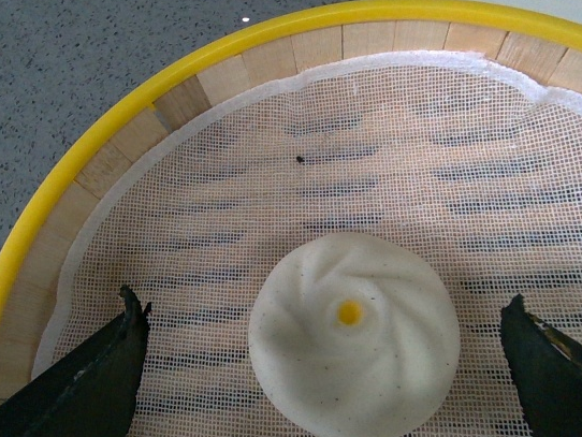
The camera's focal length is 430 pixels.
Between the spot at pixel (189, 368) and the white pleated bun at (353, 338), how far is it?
About 60 mm
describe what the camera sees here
A white pleated bun with a yellow centre sits on mesh cloth in a round wooden steamer-like tray with a yellow rim, with two black gripper fingers at the lower edges.
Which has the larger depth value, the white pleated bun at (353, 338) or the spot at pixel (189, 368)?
The spot at pixel (189, 368)
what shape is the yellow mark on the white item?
Roughly a round dot
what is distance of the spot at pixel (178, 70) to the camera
About 140 mm
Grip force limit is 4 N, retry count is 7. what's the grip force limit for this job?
The grip force limit is 4 N.
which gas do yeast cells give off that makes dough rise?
Carbon dioxide
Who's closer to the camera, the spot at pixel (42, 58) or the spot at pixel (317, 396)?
The spot at pixel (317, 396)
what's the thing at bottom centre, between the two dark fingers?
It's a white bun with swirled pleats, possibly a toy one.
